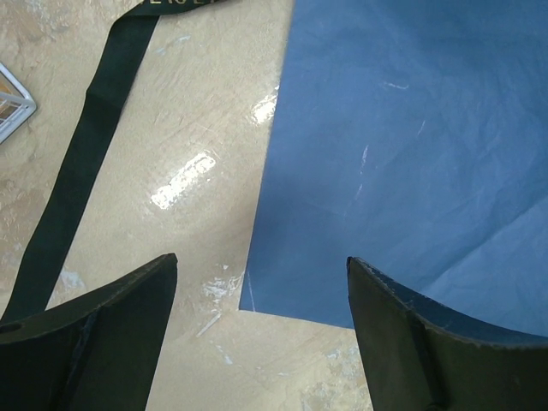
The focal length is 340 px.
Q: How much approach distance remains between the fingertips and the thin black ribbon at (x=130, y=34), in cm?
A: 15.0
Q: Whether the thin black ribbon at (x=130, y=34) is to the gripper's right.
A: no
